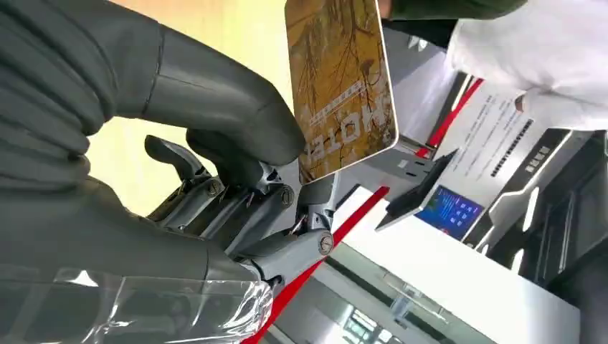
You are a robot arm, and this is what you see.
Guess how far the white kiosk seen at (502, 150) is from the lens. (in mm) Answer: 7261
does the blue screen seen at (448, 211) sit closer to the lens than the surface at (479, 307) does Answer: no
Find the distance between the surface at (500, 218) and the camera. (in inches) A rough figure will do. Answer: 315
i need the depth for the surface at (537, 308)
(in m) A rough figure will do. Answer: 3.21
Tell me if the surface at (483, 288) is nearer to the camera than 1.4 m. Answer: no
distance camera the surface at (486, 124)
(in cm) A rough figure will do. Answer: 714
